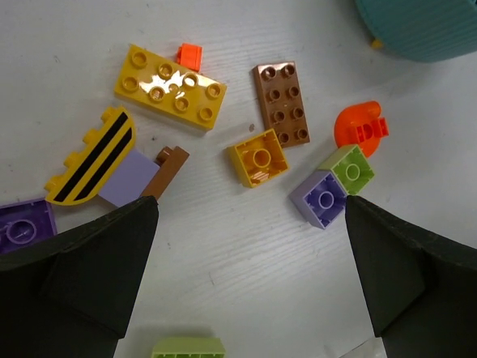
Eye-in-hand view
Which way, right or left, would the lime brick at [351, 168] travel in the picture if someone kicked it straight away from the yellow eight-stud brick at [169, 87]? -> right
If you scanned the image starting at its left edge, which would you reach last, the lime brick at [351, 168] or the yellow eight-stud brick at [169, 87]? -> the lime brick
